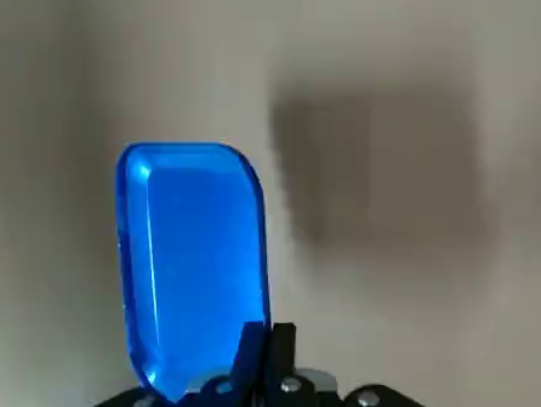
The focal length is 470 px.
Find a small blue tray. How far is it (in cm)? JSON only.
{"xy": [191, 205], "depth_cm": 15.8}
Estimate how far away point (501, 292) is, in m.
0.18
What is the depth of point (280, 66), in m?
0.21
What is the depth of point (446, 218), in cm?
18.9
